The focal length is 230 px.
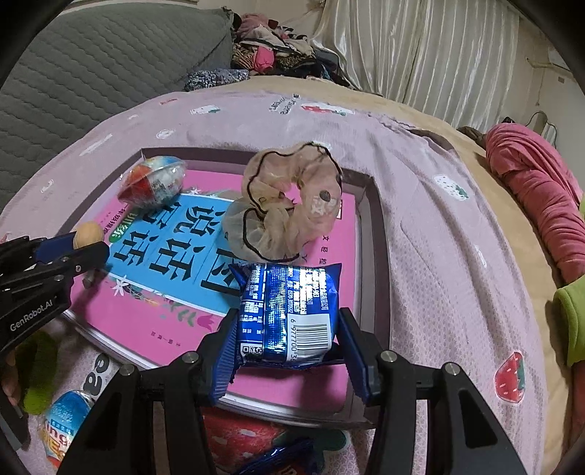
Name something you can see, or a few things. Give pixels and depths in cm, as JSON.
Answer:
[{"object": "blue foil snack pack", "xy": [289, 314], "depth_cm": 10.8}, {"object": "sheer beige scrunchie", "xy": [289, 205], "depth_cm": 16.4}]

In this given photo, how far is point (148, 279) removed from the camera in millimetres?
153

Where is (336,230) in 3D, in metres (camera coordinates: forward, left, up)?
(0.201, -0.042, 0.023)

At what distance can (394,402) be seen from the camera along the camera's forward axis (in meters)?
0.05

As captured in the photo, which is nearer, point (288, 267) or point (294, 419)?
point (294, 419)

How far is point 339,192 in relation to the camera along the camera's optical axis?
16.4 centimetres

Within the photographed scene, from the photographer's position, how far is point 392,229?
0.20 metres

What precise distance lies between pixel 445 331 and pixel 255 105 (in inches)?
21.89

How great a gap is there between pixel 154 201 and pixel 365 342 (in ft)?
0.70

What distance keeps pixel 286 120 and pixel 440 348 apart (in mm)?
424

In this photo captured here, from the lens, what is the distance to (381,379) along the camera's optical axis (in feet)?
0.21

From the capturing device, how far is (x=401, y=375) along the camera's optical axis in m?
0.06

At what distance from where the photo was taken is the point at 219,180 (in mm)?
238

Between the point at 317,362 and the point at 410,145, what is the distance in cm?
46.4

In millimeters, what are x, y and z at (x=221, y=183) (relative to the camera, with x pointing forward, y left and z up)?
(235, 77, 81)

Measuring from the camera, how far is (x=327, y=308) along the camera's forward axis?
112mm

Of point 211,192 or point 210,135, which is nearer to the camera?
point 211,192

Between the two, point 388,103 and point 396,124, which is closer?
point 396,124
